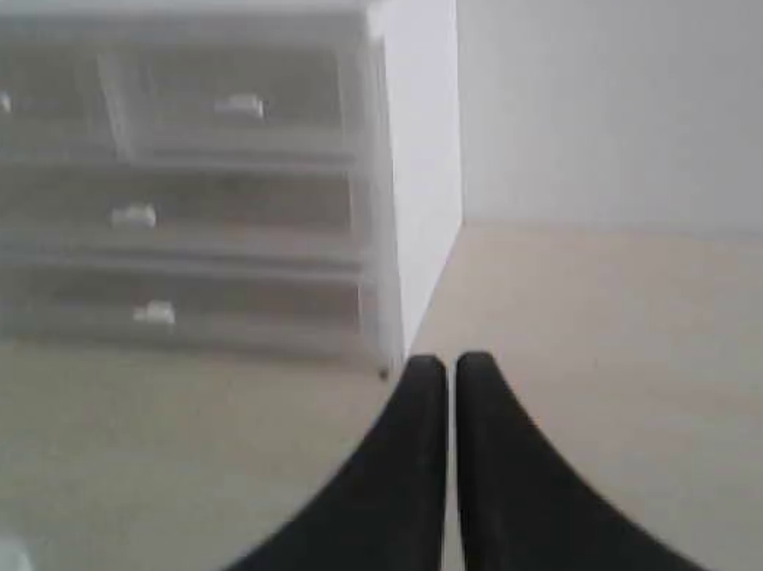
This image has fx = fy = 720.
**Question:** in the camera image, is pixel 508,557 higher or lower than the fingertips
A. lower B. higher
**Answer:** A

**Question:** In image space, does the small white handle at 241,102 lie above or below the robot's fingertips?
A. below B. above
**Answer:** B

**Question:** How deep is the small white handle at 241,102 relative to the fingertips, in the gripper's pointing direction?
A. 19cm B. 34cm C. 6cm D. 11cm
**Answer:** B

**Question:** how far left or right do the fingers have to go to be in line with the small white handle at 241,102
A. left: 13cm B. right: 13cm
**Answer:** A

